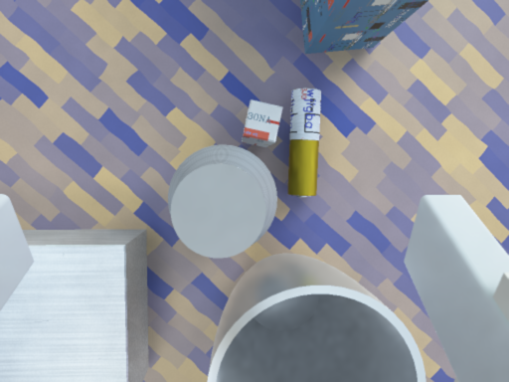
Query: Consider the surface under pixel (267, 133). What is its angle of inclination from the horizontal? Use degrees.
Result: About 2°
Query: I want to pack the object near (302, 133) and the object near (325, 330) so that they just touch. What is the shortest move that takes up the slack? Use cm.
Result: About 3.5 centimeters
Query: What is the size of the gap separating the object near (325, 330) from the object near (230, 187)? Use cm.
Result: About 1.6 centimeters
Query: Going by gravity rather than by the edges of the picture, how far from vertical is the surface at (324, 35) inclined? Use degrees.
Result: About 0°
